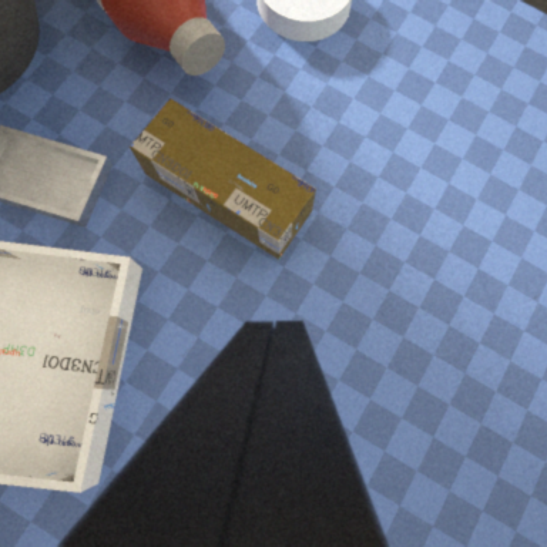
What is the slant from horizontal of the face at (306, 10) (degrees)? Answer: 0
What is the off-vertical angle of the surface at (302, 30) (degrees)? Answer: 0
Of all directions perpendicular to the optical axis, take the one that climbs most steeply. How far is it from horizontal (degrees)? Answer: 14
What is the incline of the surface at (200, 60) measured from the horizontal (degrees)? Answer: 90
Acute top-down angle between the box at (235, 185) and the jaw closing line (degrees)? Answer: 33
